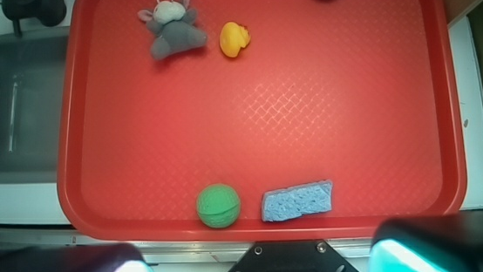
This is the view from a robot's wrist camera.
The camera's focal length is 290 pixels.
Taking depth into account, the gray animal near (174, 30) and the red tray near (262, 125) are 12.7 centimetres apart.
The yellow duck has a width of 3.4 centimetres.
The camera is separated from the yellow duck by 28.8 centimetres.
